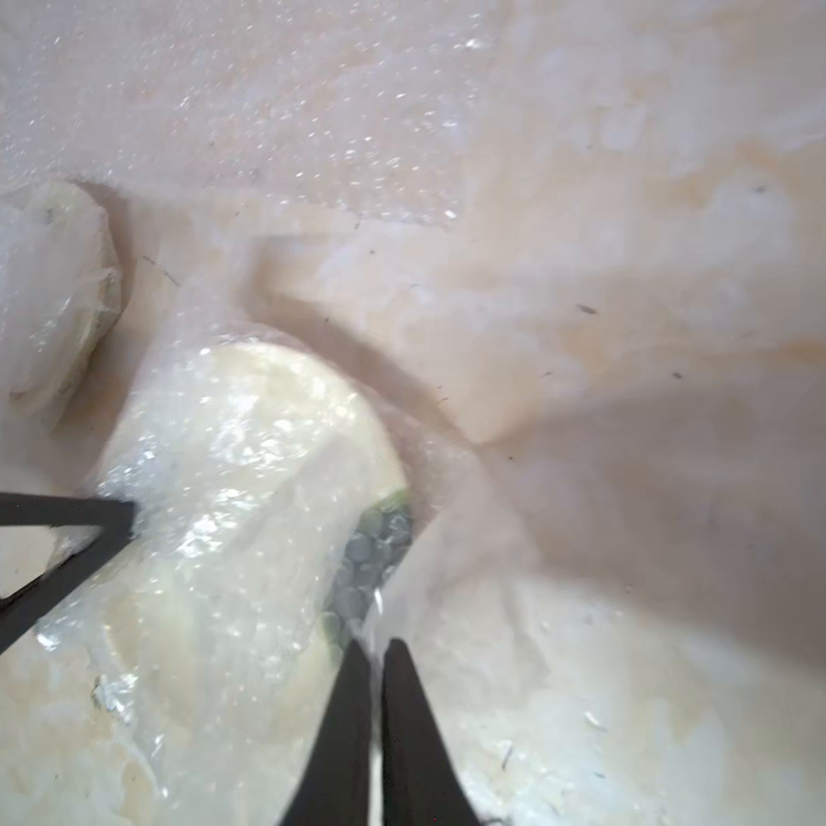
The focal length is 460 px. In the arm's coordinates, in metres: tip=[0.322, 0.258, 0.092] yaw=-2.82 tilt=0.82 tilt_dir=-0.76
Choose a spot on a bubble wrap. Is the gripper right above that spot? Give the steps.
Bubble wrap: pixel (288, 98)
Going straight down, the gripper lands at: (464, 610)
Error right in the picture: about -0.083 m
Error up in the picture: about 0.235 m
Picture right, in the arm's axes = (cos(yaw), sin(yaw)) = (cos(-2.82), sin(-2.82)) = (-0.949, -0.316)
Picture up, in the arm's axes = (-sin(yaw), cos(yaw)) = (0.316, -0.949)
Move = error right * picture right + error up * picture up = -0.083 * (-0.949, -0.316) + 0.235 * (0.316, -0.949) = (0.153, -0.197) m
Target = tip + move = (0.322, 0.258) + (0.153, -0.197) = (0.475, 0.061) m
Length of the move = sqrt(0.153^2 + (-0.197)^2) = 0.249 m
Lined up (within 0.02 m)? 0.249 >= 0.02, so no
